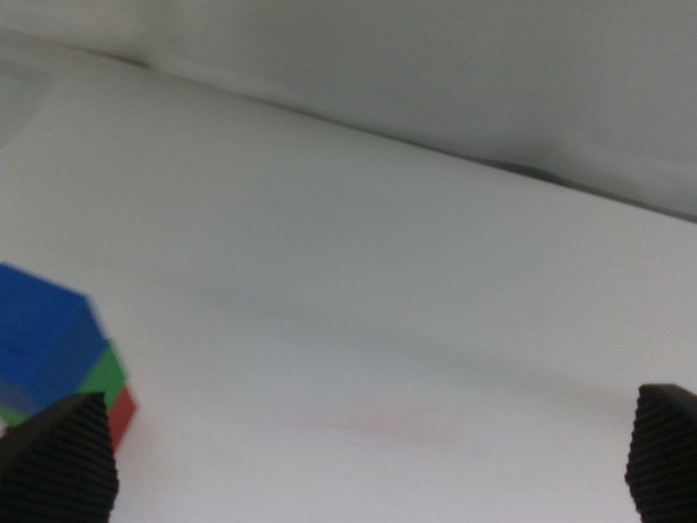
- lateral correction for the blue cube located at x=21, y=343: left
- the blue cube located at x=21, y=343 offset from fingertips along pointing direction: 0.177 m
